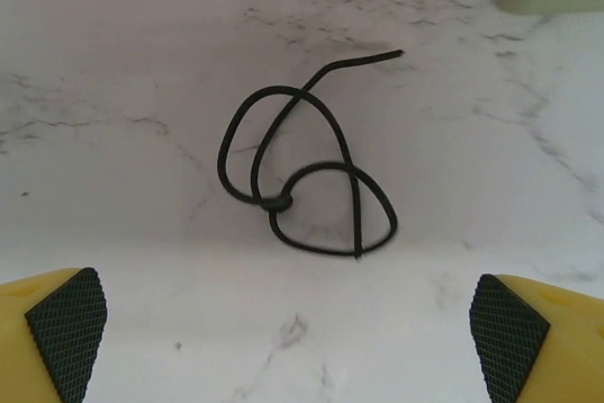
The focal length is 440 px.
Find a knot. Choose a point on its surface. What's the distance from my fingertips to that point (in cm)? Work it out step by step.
Where the fingertips would meet: at (288, 296), depth ~ 9.5 cm
Knot: at (277, 205), depth ~ 16.6 cm
Ahead = object depth - fingertip depth = 16.6 - 9.5 = 7.1 cm
Right of the fingertips ~ -0.4 cm
Down from the fingertips ~ -1.2 cm
Total distance = sqrt(ahead**2 + right**2 + down**2) = sqrt(7.1**2 + (-0.4)**2 + (-1.2)**2) = 7.2 cm
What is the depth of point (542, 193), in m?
0.162
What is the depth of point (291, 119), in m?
0.171
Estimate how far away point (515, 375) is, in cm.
7.9
